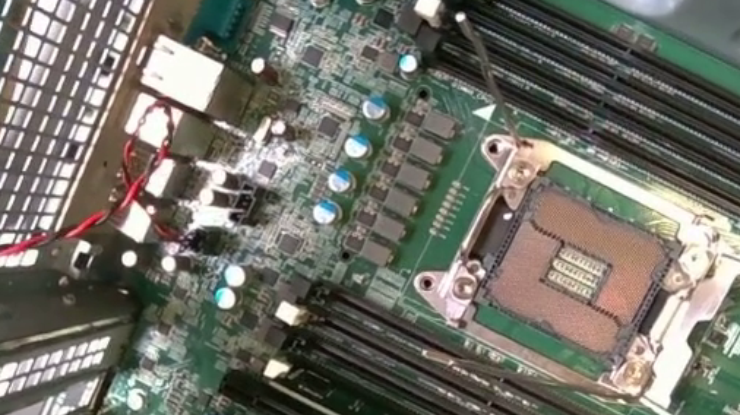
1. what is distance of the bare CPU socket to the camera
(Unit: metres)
about 0.213 metres
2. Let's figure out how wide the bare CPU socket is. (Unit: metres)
about 0.057 metres
